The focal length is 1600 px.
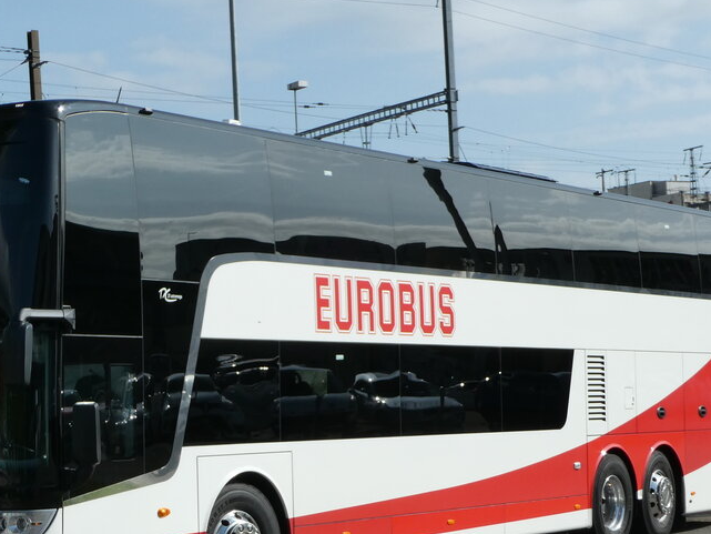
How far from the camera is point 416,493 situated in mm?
14078

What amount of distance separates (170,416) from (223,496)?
0.89m

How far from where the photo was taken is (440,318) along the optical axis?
14612mm

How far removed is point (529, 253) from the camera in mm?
16131

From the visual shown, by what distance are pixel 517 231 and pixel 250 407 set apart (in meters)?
4.68

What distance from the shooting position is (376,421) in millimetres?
13674

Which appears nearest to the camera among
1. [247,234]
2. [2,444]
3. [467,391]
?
[2,444]

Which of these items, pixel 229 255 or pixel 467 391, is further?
pixel 467 391

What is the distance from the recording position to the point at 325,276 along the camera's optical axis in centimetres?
1315

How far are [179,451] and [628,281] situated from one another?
791 centimetres

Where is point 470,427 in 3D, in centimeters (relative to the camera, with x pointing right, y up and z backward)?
(108, -150, -1492)

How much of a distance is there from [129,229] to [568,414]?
6.77 meters

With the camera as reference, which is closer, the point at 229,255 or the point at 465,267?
the point at 229,255

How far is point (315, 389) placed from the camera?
13.0m

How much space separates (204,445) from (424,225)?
3.74m

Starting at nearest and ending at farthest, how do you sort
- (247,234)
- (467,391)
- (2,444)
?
1. (2,444)
2. (247,234)
3. (467,391)

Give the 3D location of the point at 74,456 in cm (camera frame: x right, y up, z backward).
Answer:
(-186, -125, -1045)

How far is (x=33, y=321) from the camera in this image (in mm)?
10428

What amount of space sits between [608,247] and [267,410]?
6353 mm

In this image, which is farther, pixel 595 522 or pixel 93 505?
pixel 595 522

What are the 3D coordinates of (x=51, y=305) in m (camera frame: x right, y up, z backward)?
(-2.02, -0.26, -10.54)

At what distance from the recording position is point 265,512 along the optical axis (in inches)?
485

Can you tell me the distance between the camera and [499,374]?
1542 centimetres
